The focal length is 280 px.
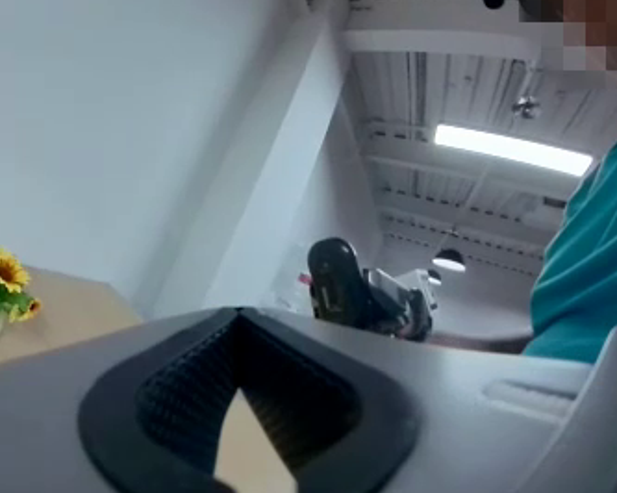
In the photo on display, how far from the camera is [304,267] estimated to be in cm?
192.6

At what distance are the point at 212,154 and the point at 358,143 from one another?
93.42 inches

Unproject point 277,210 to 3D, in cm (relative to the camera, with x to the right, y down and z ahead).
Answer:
(-16.2, -18.8, 148.2)

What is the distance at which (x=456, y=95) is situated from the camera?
91.90 inches

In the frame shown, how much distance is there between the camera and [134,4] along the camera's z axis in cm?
58.4

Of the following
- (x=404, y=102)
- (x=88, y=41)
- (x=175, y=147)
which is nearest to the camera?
(x=88, y=41)

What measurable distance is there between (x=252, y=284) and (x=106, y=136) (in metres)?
1.027

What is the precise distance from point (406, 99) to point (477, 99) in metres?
0.674

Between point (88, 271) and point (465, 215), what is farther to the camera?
point (465, 215)

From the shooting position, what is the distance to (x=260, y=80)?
4.408 feet

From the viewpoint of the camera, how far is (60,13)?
0.402 meters

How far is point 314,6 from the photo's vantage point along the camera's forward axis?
1.413 meters

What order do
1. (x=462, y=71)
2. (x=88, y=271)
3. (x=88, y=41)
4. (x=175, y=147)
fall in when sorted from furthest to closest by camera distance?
(x=462, y=71)
(x=175, y=147)
(x=88, y=271)
(x=88, y=41)

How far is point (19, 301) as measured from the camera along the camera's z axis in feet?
1.060

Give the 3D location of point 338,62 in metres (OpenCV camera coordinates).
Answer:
(0.261, -1.206, 1.657)

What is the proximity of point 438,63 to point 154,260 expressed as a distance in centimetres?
255.0

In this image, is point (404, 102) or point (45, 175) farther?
point (404, 102)

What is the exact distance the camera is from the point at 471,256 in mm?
5263

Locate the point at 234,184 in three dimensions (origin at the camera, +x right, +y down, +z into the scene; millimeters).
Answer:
(-343, -288, 1269)

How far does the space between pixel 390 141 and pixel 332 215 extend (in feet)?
4.093

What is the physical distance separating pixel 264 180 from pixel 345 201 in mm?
2351

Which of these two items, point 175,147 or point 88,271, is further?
point 175,147

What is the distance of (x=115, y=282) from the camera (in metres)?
0.979
